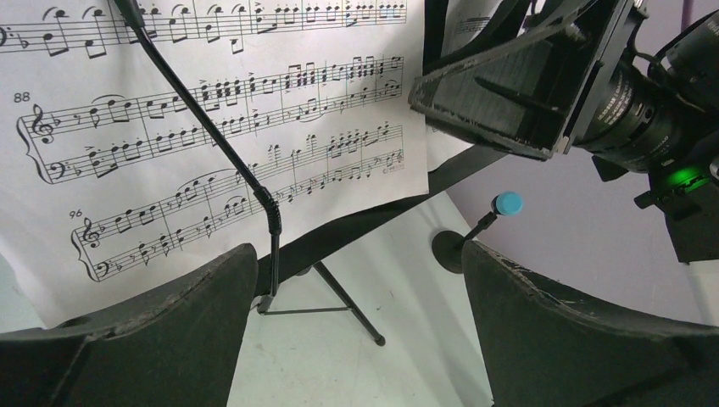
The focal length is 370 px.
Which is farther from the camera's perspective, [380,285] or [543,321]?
[380,285]

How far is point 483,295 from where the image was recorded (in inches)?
4.81

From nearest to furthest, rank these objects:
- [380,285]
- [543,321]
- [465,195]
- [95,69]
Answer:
1. [543,321]
2. [95,69]
3. [380,285]
4. [465,195]

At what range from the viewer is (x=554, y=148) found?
0.625ft

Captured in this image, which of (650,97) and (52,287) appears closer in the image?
(52,287)

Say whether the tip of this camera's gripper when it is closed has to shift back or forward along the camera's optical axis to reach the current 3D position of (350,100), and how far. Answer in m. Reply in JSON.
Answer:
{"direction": "forward", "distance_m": 0.038}

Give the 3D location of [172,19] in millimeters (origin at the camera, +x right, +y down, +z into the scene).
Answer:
(-59, -58, 113)

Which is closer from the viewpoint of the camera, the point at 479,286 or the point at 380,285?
the point at 479,286

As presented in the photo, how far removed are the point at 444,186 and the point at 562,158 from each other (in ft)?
2.01

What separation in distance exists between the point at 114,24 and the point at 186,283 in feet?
0.25

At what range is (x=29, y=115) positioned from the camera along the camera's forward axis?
9.8 centimetres

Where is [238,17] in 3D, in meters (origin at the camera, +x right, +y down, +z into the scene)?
(-0.043, -0.066, 0.128)

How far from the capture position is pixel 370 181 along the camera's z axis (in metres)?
0.22

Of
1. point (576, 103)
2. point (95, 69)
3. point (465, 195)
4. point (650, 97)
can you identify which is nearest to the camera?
point (95, 69)

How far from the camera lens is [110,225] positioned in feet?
0.41

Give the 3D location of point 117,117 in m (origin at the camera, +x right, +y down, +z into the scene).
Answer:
(-0.076, -0.027, 0.112)

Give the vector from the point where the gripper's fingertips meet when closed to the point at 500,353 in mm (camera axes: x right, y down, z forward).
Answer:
(43, 27, -41)

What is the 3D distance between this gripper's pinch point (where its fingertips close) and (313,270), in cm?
59.2

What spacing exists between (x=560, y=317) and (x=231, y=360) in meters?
0.10

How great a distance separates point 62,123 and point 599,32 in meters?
0.23

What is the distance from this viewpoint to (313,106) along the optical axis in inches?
6.77

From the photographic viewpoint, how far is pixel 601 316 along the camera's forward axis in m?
0.07

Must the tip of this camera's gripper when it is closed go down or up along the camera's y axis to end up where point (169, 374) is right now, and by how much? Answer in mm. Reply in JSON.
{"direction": "down", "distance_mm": 21}

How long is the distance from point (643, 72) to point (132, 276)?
306 mm

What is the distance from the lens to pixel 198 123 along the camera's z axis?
13.3 centimetres

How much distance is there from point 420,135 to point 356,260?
0.56 metres

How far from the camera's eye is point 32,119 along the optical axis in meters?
0.10
